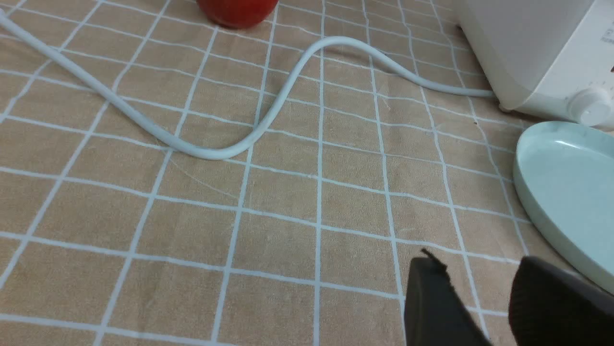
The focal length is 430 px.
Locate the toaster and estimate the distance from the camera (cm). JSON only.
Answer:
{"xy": [537, 53], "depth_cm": 36.1}

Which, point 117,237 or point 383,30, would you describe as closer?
point 117,237

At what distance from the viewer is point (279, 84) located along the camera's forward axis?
0.34 meters

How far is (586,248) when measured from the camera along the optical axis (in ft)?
0.96

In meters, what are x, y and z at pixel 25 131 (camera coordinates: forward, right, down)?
(0.231, -0.148, -0.022)

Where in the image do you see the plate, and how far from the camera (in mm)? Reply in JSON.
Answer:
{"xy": [566, 187], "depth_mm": 338}

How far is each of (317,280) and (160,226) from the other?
8.3 cm

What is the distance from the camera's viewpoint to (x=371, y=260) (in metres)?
0.24

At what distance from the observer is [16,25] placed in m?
0.28

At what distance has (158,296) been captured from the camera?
0.19m

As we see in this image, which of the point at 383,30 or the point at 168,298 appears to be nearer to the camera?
the point at 168,298

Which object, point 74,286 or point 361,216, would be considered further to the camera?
point 361,216

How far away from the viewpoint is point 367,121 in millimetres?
335

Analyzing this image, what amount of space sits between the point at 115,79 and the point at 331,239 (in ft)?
0.56

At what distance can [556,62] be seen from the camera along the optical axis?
34.7 centimetres

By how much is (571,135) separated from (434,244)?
20.5 centimetres

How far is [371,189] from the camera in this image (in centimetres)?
28.3

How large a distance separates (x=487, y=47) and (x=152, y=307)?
391 mm

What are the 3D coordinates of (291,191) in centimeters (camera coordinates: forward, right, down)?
(26.0, -0.9, 1.1)
